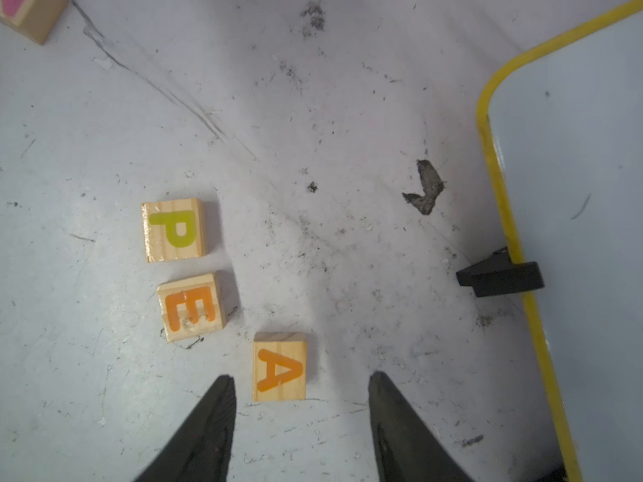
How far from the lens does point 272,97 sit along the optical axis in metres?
0.161

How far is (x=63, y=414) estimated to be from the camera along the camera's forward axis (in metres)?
0.140

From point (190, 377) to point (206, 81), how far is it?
163 mm

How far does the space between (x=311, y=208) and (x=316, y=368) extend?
0.298 feet

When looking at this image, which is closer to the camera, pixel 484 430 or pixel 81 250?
pixel 81 250

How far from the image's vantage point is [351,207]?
0.558ft

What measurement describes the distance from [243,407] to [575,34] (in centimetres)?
25.1

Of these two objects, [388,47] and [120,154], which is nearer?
[120,154]

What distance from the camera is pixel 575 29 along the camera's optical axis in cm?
14.0

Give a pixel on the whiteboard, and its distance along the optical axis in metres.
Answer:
[606, 209], 0.143 metres

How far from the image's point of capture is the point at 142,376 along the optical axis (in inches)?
5.80

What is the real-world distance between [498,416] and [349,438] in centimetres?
9.9

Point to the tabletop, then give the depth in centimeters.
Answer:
(43, 292), 13.8 centimeters

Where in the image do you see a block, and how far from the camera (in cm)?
(280, 366), 14.9 cm

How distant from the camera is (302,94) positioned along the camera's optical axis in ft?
0.540

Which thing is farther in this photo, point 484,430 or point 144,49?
point 484,430

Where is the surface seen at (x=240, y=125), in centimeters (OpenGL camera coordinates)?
(-4.9, 6.5, -15.7)

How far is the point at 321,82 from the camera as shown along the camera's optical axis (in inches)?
6.56

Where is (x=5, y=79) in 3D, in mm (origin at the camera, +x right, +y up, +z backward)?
(-176, 84, -134)

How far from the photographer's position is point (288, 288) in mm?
163

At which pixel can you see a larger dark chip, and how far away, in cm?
[425,187], 17.9 cm
